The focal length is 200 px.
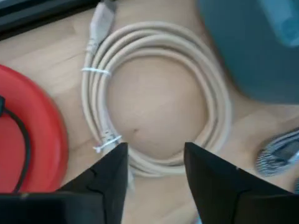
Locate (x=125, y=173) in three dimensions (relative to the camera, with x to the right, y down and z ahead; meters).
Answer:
(-0.011, 0.028, 0.091)

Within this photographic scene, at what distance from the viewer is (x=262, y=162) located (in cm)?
20.5

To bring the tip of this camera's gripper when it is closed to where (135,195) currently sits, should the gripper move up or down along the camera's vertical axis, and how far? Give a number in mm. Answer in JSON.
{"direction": "down", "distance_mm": 55}

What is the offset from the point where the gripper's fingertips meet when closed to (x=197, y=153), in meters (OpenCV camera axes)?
(0.018, -0.002, -0.018)

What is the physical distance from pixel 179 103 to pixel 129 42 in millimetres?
75

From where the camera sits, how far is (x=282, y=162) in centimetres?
20.1

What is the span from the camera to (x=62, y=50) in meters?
0.178

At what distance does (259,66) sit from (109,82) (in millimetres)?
125

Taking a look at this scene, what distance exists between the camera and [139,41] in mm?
183

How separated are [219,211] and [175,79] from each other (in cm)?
14.3

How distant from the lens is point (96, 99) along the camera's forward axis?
0.566 feet

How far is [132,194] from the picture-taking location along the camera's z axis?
178mm

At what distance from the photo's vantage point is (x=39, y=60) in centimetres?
17.3

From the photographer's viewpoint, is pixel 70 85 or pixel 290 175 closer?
pixel 70 85

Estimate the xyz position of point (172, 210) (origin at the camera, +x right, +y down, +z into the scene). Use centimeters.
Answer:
(2.1, 9.0, 18.5)

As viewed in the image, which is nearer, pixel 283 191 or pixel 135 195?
pixel 283 191

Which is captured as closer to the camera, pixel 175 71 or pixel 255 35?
pixel 255 35

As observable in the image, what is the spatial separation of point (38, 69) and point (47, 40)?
0.092 feet

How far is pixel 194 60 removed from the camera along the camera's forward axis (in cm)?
20.0

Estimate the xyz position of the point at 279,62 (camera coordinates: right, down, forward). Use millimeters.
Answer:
(89, -34, 144)

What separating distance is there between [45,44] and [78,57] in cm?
3.0

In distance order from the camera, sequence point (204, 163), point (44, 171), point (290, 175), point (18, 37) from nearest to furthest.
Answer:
point (204, 163)
point (44, 171)
point (18, 37)
point (290, 175)

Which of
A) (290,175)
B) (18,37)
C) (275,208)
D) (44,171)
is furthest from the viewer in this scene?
(290,175)

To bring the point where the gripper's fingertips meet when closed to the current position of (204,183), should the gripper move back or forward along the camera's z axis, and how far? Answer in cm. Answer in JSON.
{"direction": "back", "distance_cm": 2.7}

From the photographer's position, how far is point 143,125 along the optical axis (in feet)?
0.613

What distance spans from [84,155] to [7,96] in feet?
0.249

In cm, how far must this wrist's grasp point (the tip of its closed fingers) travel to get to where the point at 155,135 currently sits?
7.9
